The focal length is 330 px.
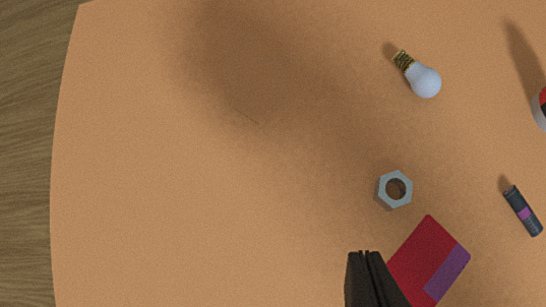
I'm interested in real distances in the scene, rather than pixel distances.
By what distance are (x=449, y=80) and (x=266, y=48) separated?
17.2 centimetres

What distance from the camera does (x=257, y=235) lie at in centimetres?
22.9

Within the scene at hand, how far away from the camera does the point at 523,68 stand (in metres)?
0.273

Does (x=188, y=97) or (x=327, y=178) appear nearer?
(x=327, y=178)

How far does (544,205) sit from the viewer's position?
0.226 m

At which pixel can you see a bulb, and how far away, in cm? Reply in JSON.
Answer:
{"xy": [418, 74], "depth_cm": 24.4}

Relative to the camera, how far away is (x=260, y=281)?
0.218 metres

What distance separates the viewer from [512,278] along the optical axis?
0.682ft

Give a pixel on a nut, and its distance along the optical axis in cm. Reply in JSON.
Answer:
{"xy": [402, 186], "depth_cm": 23.0}

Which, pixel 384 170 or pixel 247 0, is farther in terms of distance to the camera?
pixel 247 0

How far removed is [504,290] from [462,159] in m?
0.120

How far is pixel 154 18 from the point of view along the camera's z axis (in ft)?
0.971

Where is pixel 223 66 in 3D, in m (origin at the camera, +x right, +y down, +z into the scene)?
(-0.044, -0.075, 0.274)

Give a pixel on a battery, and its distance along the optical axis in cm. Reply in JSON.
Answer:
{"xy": [523, 210], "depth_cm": 21.3}

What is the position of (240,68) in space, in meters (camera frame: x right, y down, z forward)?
(-0.028, -0.073, 0.273)

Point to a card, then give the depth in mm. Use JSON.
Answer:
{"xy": [427, 264], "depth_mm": 216}

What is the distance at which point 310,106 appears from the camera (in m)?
0.260

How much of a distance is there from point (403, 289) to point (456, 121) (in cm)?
15.0

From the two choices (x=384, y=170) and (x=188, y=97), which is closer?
(x=384, y=170)

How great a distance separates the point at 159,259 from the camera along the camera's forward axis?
0.733ft

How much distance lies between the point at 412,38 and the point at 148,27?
0.259 meters
